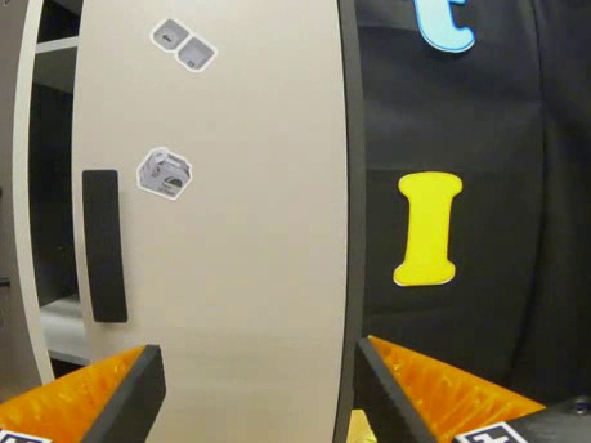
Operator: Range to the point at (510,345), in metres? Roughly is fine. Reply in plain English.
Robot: The distance from the camera to the point at (510,345) is 1.18 metres.
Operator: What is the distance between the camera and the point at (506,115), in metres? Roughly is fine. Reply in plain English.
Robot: In this image, the depth of the point at (506,115) is roughly 1.08 metres.
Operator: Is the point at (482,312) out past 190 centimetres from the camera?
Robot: No.
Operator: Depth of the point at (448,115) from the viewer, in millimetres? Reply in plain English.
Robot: In camera coordinates, the point at (448,115) has a depth of 1083 millimetres.
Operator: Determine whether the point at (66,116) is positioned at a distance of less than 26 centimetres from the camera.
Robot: No.
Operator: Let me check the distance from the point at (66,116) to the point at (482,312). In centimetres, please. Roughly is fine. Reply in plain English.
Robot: Measured point to point, the point at (66,116) and the point at (482,312) are 125 centimetres apart.
